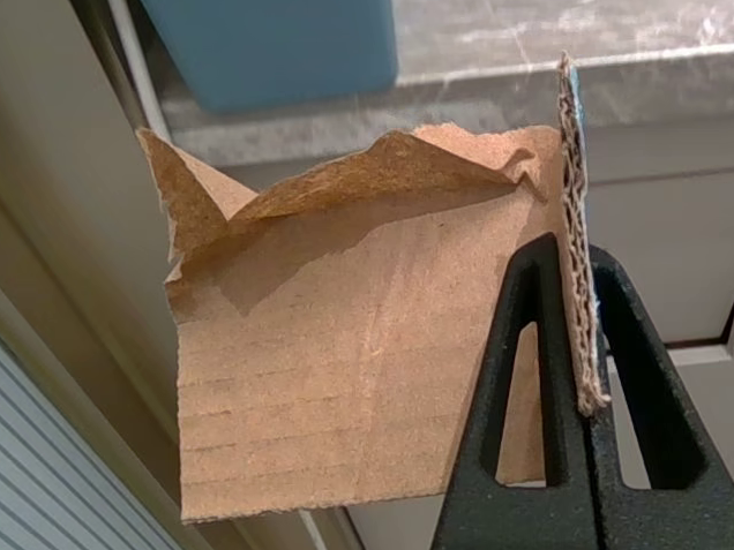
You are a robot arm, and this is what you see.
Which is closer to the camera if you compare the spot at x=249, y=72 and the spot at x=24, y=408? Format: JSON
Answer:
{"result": "spot at x=249, y=72"}
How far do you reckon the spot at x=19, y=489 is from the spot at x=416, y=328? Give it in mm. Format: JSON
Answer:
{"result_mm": 341}
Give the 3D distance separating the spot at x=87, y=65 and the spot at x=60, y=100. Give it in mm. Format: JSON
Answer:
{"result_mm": 23}
